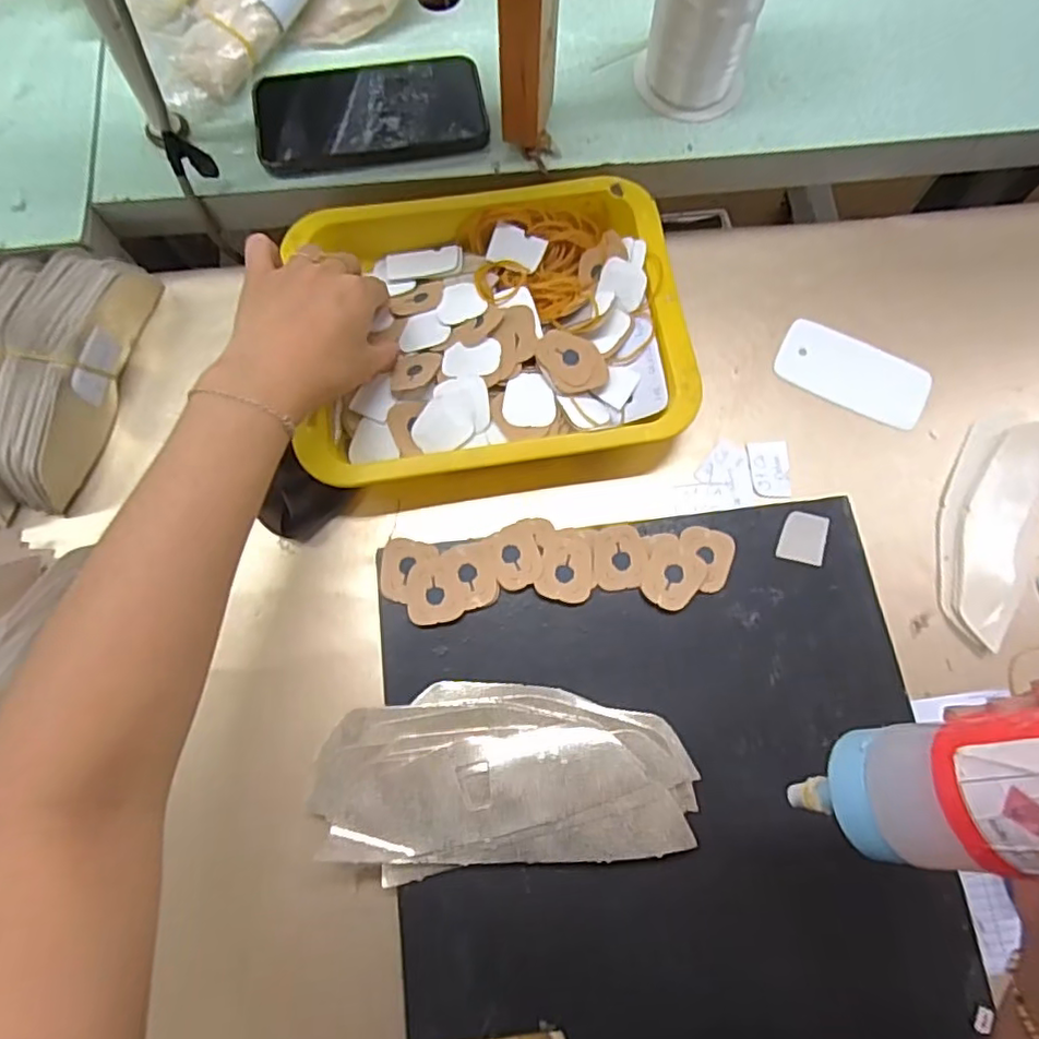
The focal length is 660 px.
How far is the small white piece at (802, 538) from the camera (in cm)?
41.3
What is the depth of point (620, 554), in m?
0.40
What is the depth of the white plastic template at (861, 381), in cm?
47.3
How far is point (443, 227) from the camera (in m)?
0.43
